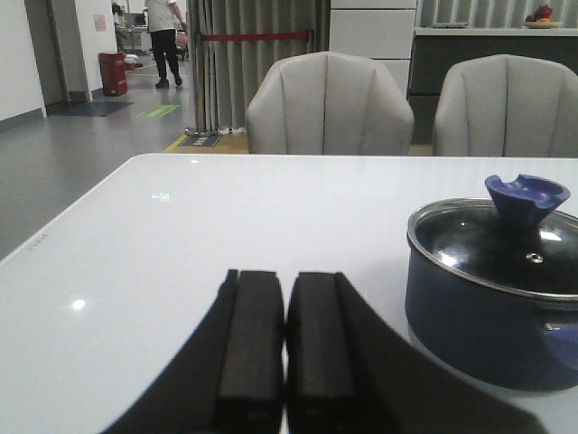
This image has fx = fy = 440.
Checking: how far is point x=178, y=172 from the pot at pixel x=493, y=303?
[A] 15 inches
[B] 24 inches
[B]
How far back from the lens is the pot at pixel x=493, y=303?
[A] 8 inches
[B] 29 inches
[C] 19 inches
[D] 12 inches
[D]
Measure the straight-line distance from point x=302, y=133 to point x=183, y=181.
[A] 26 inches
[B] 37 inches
[A]
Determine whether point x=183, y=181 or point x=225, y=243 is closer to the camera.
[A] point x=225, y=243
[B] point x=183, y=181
[A]
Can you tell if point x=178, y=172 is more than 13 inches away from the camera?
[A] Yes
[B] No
[A]
